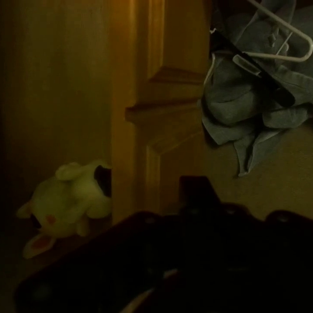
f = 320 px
Find the distance between the surface at (x=289, y=83) and the camera. Answer in inches. Digits only. -> 25
Straight-line distance, the surface at (x=16, y=116) to the surface at (x=15, y=269) in inches? Digits only. -> 6
Which is further into the scene, the surface at (x=15, y=269) or the surface at (x=137, y=186)? -> surface at (x=15, y=269)
Need depth of the surface at (x=40, y=24) from the camera. Answer in inches. Digits only. -> 12
The surface at (x=73, y=151) — depth in inches? Digits only. -> 12
